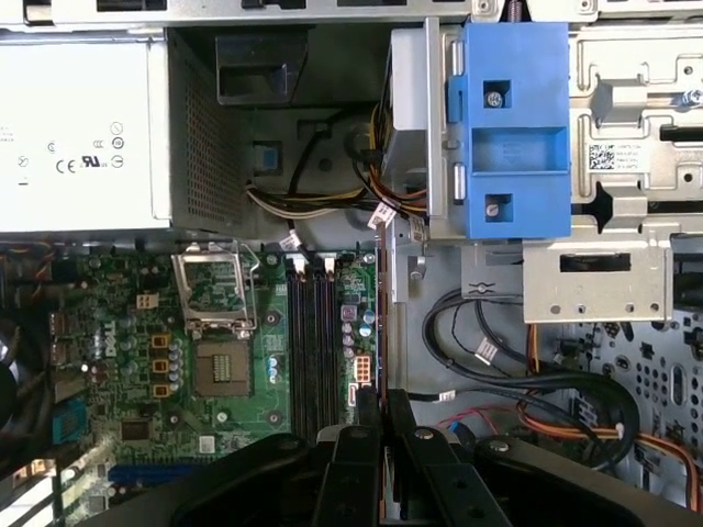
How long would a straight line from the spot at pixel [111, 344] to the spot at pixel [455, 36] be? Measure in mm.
approximately 307 millimetres

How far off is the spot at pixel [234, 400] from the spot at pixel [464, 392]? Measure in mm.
approximately 173 millimetres

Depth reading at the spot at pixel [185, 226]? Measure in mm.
approximately 191 millimetres

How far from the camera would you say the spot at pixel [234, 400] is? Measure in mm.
approximately 323 millimetres

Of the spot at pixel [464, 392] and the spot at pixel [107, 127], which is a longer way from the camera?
the spot at pixel [464, 392]

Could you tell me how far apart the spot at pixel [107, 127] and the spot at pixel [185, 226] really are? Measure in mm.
approximately 50 millimetres

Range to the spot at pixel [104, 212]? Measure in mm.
approximately 178 millimetres

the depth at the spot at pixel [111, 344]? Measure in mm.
approximately 323 millimetres

